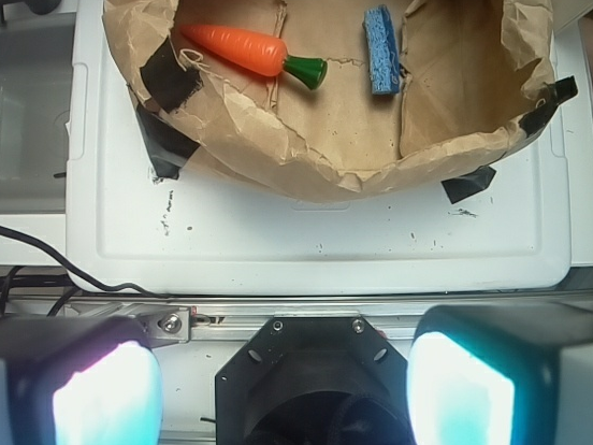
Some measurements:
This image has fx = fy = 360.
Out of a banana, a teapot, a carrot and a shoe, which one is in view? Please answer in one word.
Carrot

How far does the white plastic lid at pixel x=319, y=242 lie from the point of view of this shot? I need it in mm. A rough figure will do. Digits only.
281

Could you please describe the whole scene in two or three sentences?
An open brown paper bag, held down with black tape, sits on a white plastic surface with a toy carrot and a blue sponge inside it. Below it are a metal rail, a black bracket and two glowing gripper parts, and a dark cable runs in from the left.

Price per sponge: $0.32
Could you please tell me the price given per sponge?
The price given is $0.32 per sponge.

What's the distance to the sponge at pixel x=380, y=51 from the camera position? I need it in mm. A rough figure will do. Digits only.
269

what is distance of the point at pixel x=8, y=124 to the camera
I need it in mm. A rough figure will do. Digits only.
309

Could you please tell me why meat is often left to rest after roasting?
Resting lets the juices settle back through the meat, so it stays moist when it is carved.

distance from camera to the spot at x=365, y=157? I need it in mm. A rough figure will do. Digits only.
285

